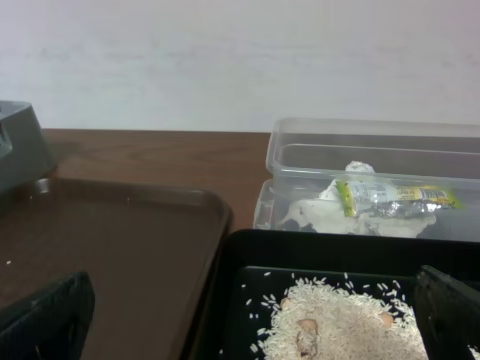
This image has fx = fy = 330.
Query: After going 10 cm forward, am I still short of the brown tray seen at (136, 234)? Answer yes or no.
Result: Yes.
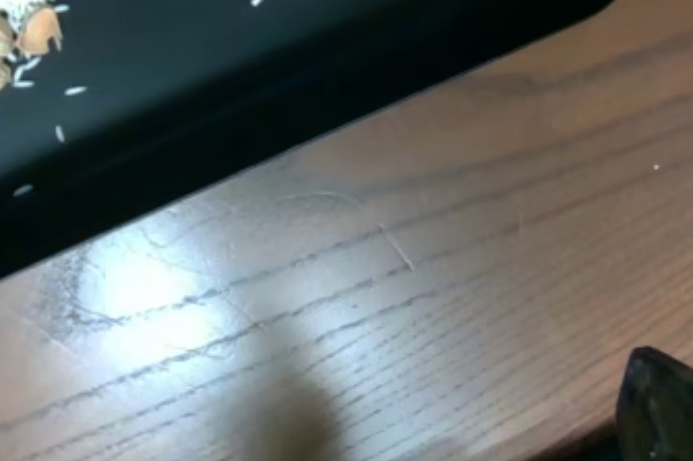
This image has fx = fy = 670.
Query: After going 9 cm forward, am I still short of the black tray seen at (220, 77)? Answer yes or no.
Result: Yes.
